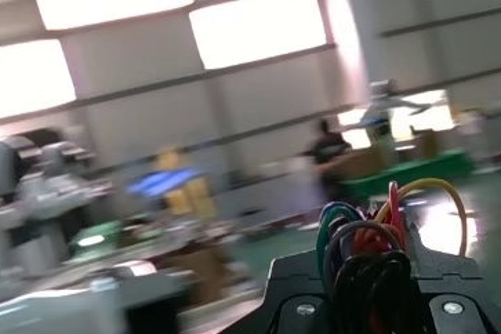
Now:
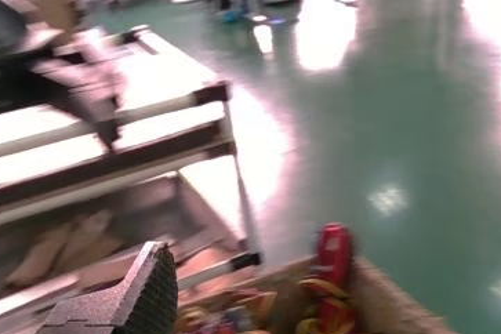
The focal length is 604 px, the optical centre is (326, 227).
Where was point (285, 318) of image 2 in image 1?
out of view
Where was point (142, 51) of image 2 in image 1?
hidden
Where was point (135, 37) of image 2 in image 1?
hidden
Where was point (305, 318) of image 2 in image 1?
out of view
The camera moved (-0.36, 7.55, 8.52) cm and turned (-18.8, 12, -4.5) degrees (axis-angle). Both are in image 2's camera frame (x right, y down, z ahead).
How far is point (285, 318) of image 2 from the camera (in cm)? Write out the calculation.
Same point in image 1: out of view, so can't triangulate
Depth ≈ 48.7 cm
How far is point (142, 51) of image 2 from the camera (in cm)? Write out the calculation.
Same point in image 1: hidden, so can't triangulate
Depth ≈ 151.5 cm
